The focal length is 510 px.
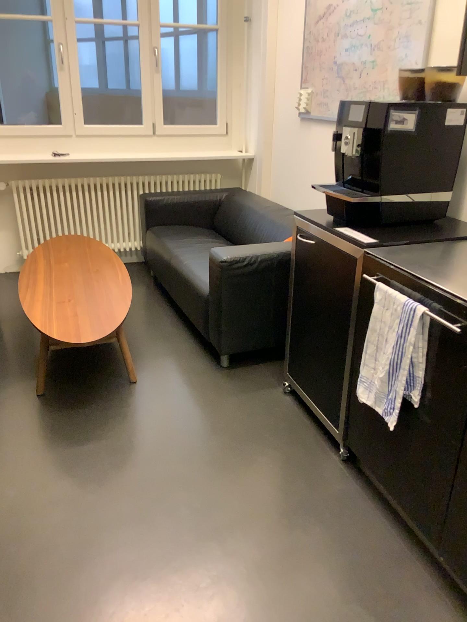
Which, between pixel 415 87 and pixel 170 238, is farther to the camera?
pixel 170 238

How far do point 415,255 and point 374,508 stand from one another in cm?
91

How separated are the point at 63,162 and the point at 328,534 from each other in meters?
3.20

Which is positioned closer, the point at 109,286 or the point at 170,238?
the point at 109,286

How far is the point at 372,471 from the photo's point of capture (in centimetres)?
188

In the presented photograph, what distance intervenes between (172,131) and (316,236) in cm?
273

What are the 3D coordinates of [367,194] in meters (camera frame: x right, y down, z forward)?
(0.51, -0.42, 1.94)

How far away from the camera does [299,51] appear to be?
325 cm

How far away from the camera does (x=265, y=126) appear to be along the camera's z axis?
12.8 ft

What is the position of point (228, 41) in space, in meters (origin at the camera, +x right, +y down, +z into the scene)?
(-0.03, -2.09, 4.07)

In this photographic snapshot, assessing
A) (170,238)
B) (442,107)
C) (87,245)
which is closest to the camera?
(442,107)

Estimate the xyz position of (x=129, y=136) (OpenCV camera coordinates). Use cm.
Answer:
(-85, -138, 420)

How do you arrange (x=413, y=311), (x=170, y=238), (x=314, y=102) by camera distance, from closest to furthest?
1. (x=413, y=311)
2. (x=314, y=102)
3. (x=170, y=238)

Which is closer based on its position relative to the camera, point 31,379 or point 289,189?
point 31,379

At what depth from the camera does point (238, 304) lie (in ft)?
8.47

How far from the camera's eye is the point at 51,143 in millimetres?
3947

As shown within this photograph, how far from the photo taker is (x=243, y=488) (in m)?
1.92

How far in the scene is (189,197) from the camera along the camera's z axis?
3994mm

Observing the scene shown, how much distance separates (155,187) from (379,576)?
3377mm

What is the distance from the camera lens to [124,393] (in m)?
2.51

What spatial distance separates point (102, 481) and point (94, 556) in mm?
343

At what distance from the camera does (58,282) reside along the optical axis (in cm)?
282

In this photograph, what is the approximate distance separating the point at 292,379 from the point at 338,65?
1.74 meters
